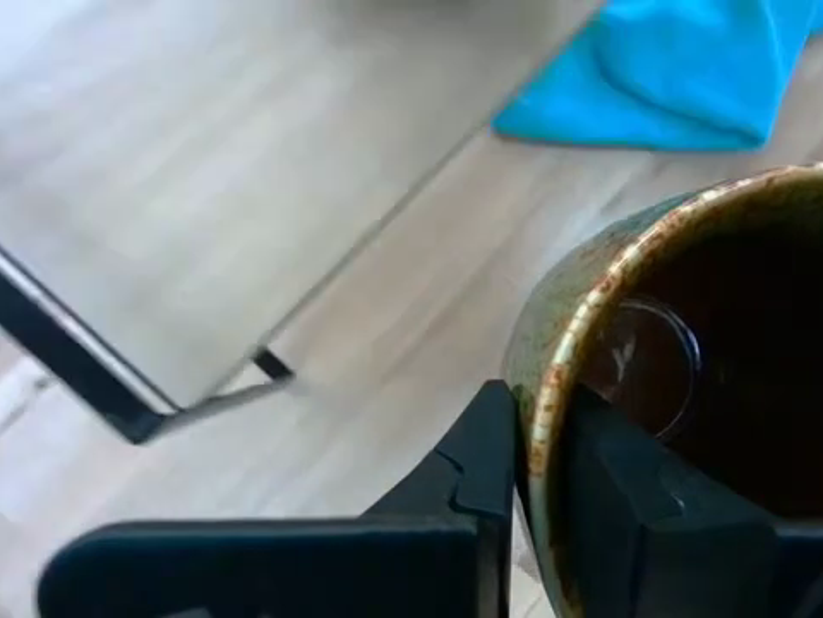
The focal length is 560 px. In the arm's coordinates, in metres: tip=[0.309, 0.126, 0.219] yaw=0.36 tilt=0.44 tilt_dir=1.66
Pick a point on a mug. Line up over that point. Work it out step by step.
Mug: pixel (799, 378)
Spot straight below the gripper: (464, 374)
Gap right in the image ~ 0.079 m
Gap up in the image ~ 0.003 m
Image right, in the arm's axes = (cos(yaw), sin(yaw)) = (cos(0.36), sin(0.36)) = (0.936, 0.352)
Image up, in the arm's axes = (-sin(yaw), cos(yaw)) = (-0.352, 0.936)
Move = gap right * image right + gap up * image up = 0.079 * (0.936, 0.352) + 0.003 * (-0.352, 0.936) = (0.073, 0.031) m
New position = tip + move = (0.309, 0.126) + (0.073, 0.031) = (0.382, 0.157) m
Distance to move = sqrt(0.073**2 + 0.031**2) = 0.079 m
Lined up before the move (within 0.02 m)? 0.079 >= 0.02, so no
